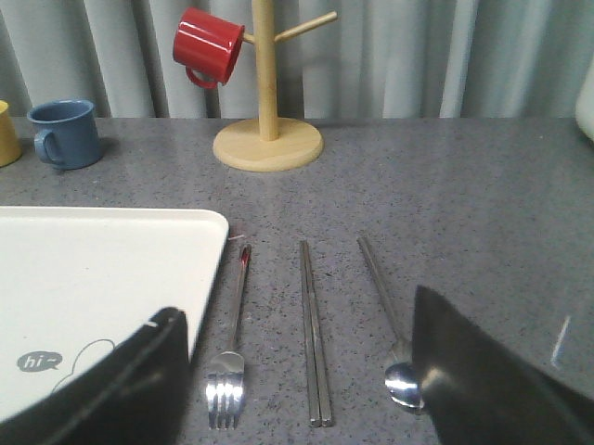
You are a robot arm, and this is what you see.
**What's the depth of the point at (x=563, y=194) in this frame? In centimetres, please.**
50.7

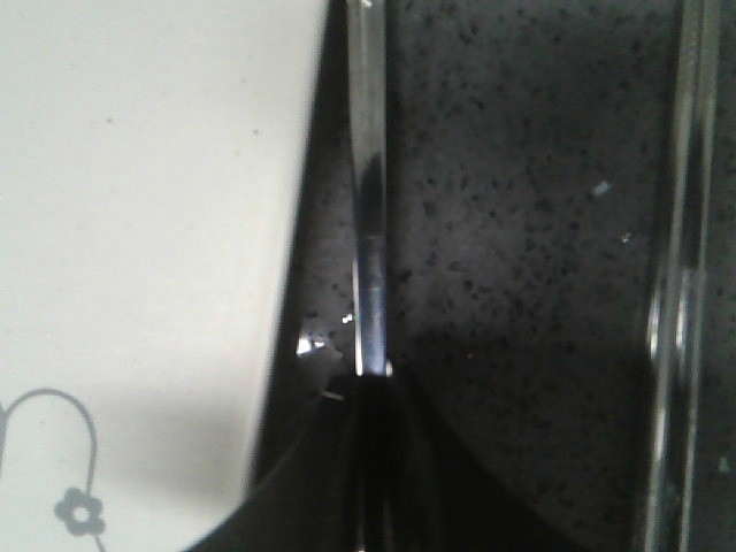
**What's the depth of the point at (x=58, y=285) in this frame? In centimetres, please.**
13.0

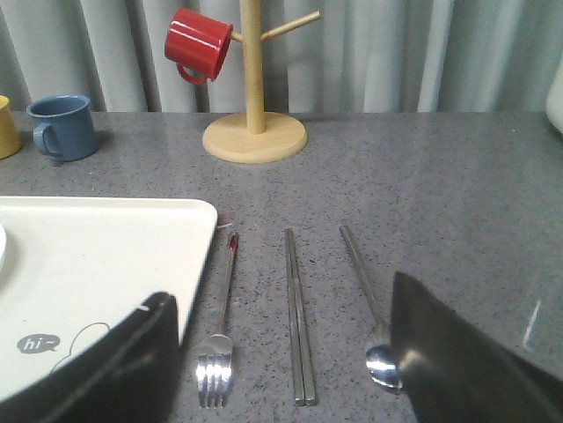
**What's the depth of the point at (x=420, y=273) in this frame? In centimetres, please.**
39.0

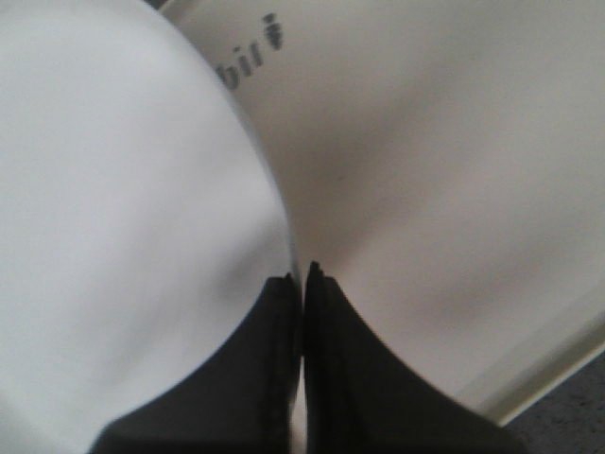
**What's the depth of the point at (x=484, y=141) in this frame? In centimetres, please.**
21.4

